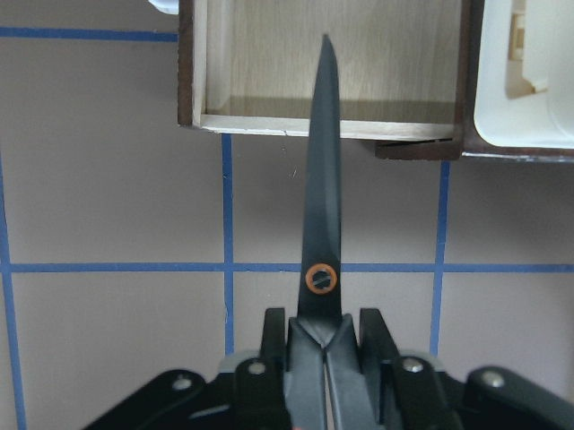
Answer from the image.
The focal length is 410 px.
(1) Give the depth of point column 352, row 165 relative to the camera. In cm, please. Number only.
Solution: 46
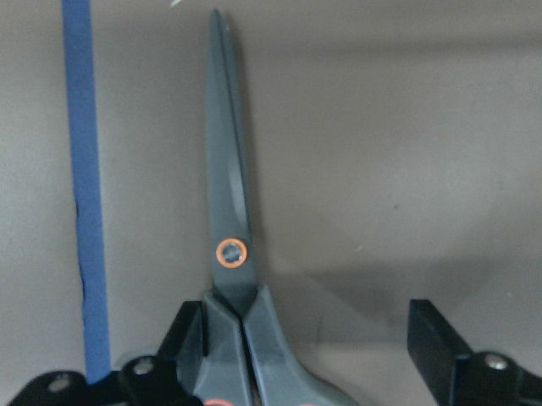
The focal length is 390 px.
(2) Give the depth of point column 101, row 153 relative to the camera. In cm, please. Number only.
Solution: 14
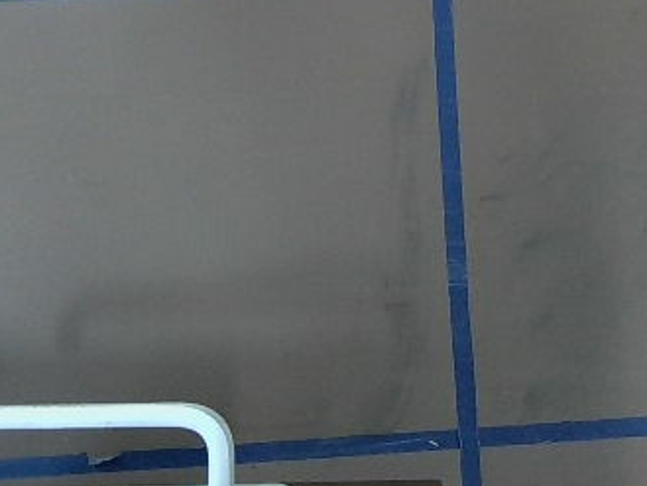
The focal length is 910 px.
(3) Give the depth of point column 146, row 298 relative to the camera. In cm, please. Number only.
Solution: 47
